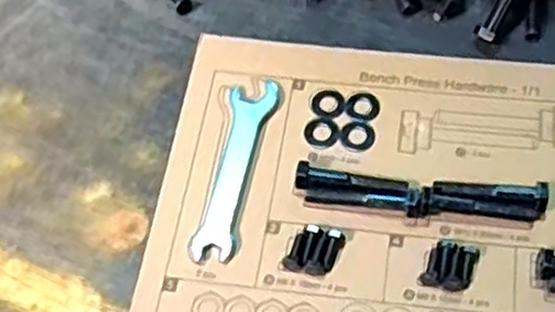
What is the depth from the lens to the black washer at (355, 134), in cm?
42.7
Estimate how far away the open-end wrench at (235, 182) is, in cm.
41.6
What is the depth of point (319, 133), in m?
0.43
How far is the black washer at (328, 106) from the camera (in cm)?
43.5
